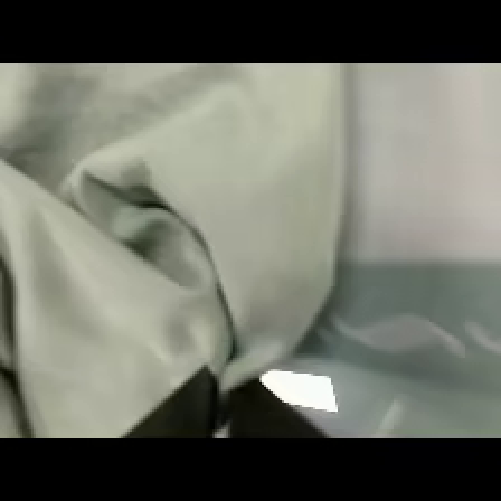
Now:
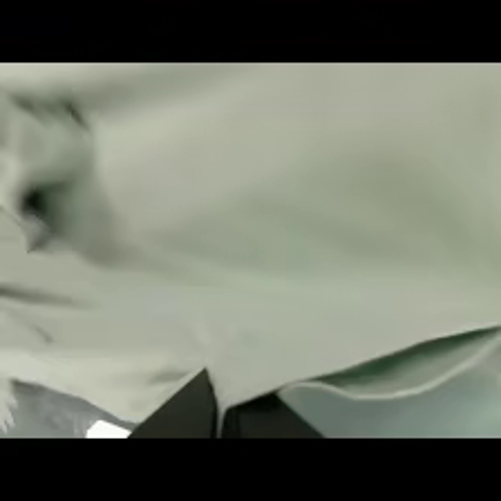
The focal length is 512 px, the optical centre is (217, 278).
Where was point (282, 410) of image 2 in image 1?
on the gripper
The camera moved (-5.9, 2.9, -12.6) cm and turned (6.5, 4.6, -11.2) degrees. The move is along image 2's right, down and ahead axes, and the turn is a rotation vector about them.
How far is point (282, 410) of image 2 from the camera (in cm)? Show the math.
Match in image 1: it moves with the camera, so can't triangulate
Depth by eye ≈ 14.7 cm
